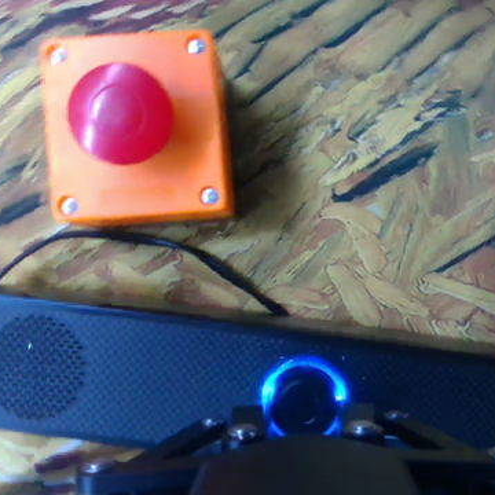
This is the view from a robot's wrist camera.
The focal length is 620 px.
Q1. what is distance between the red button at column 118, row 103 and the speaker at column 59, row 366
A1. 11.6 centimeters

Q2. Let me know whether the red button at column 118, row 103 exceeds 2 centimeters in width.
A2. yes

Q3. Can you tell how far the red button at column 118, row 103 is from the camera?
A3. 23.0 centimeters

